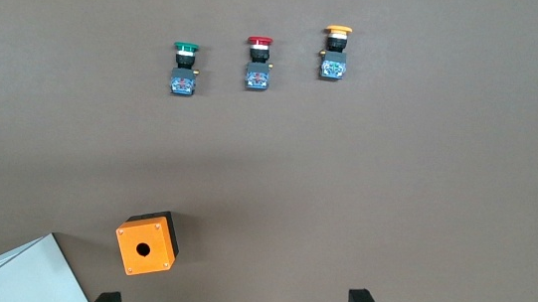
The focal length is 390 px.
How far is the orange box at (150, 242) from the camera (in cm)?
59.9
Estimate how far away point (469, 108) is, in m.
0.614
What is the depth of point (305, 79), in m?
0.612
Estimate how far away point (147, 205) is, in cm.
65.3
